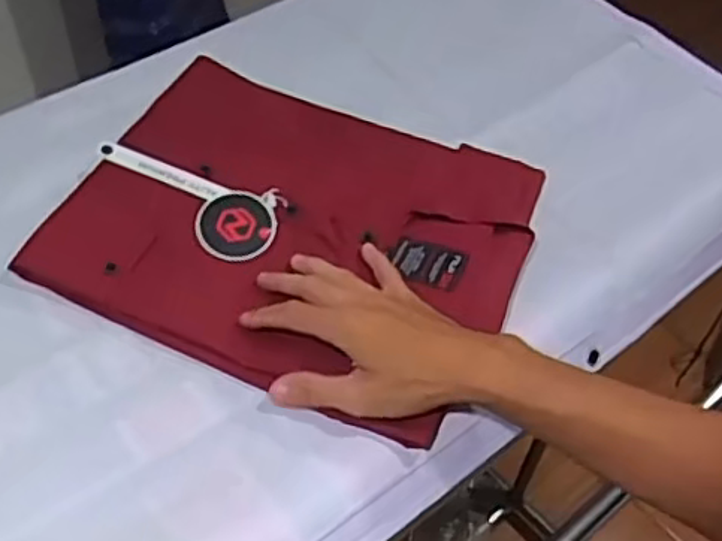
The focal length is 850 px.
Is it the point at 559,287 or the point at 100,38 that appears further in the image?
the point at 100,38

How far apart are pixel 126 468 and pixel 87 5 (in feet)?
4.267

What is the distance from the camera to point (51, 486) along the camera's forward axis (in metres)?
0.533

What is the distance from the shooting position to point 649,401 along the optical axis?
0.510 m

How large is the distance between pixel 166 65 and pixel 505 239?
1.136 feet

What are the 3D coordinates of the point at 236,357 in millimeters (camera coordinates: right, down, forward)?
(-86, 61, 590)

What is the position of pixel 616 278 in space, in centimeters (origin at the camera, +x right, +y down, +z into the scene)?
(20.0, 0.6, 65.9)

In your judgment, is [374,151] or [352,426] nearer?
[352,426]

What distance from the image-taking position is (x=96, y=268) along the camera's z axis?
2.026 ft

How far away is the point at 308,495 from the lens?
0.530m

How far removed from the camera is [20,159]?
2.270 feet

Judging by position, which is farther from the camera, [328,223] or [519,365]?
[328,223]

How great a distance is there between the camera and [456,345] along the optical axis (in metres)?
0.531

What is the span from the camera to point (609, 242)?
0.674 m

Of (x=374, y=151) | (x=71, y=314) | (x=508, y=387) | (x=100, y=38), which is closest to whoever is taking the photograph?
(x=508, y=387)

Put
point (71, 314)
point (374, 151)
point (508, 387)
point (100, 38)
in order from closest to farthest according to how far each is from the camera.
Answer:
point (508, 387), point (71, 314), point (374, 151), point (100, 38)

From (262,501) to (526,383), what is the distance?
0.178 m

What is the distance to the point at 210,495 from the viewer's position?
1.723 feet

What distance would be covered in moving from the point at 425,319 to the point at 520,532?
1.090 metres

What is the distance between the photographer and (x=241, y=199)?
66.0 centimetres

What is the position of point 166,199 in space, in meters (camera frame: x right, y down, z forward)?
(-0.149, -0.055, 0.656)

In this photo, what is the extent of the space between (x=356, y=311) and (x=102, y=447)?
186mm

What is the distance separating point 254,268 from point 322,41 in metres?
0.312
